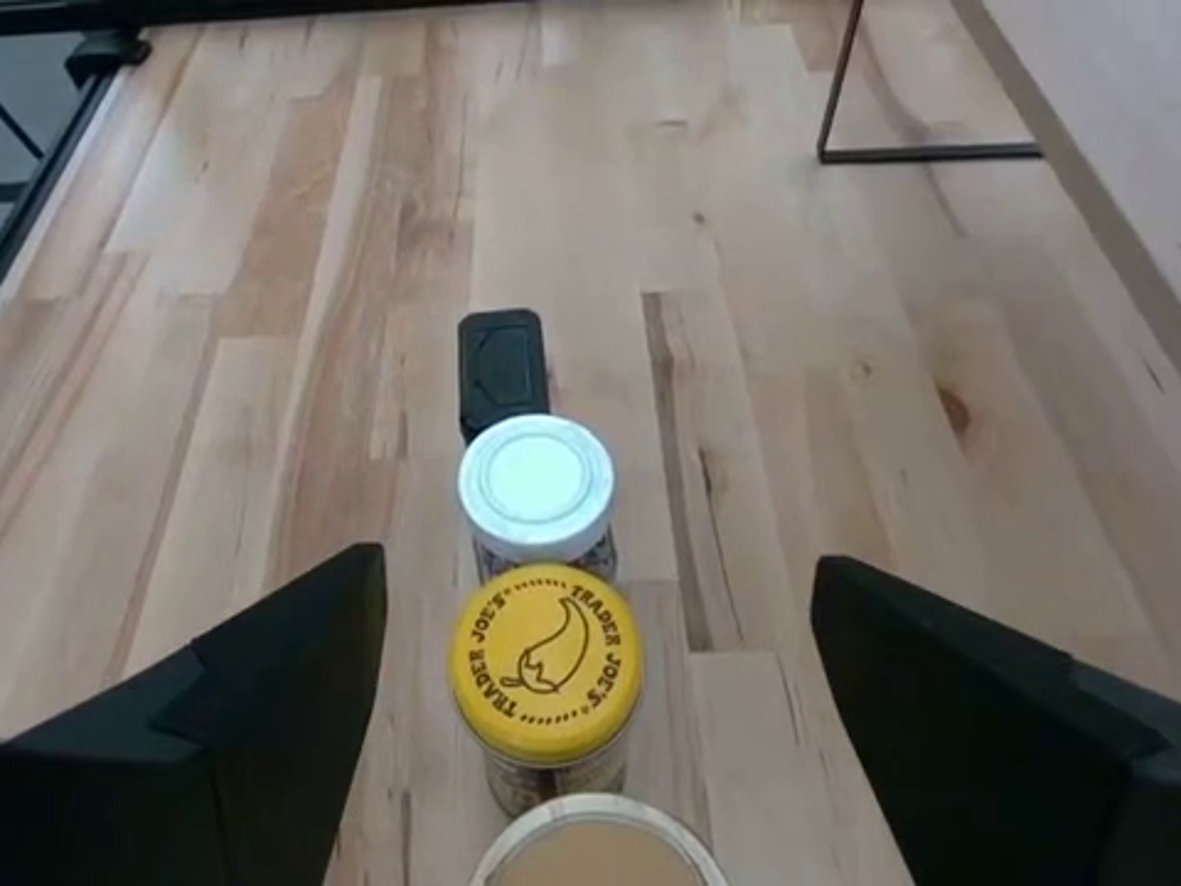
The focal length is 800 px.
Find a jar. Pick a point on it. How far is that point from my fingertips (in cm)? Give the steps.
Where the fingertips would meet: at (605, 585), depth ≈ 10.9 cm
Jar: at (594, 838), depth ≈ 16.8 cm
Ahead = object depth − fingertip depth = 16.8 − 10.9 = 5.9 cm
Right of the fingertips ≈ 0.3 cm
Down from the fingertips ≈ 6.4 cm
Straight-line distance = √(ahead² + right² + down²) = √(5.9² + 0.3² + 6.4²) = 8.7 cm
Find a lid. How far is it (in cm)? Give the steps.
Pixel: (544, 648)
Edges: (546, 564), (546, 764)
Apparent size = 764 − 564 = 200 px
Actual size ≈ 4.9 cm
Depth = focal length × actual size ÷ apparent size = 800 × 4.9 ÷ 200 = 19.6 cm
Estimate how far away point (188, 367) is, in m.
0.409
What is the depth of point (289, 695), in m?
0.073
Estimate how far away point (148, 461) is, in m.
0.374
